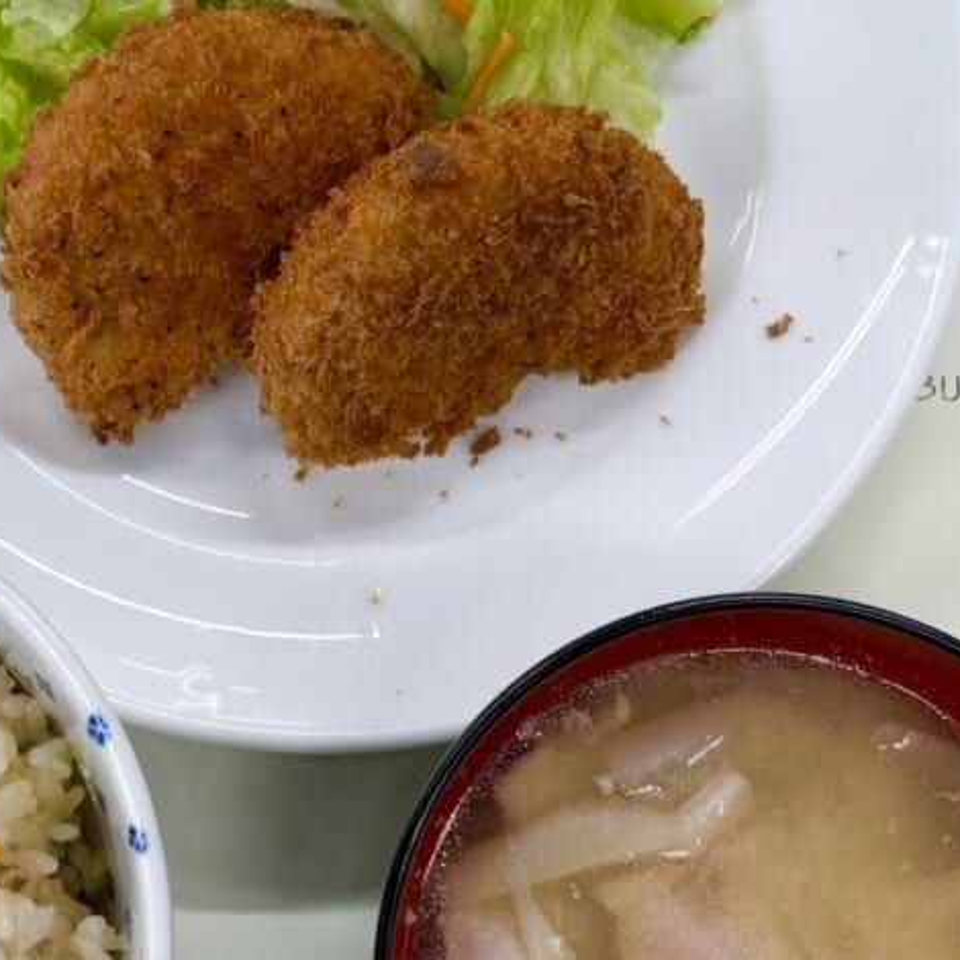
- How far does the fried croquette @ (472, 282) lie from the point of view of this shot? Roughly is fine. Spell it out.
- Fourteen inches
- Of point (19, 799) and point (427, 679), which has the smaller depth?
- Point (19, 799)
- what is distance between point (720, 440) and point (19, 799)
Roughly is fine. Spell it out.
- Six inches
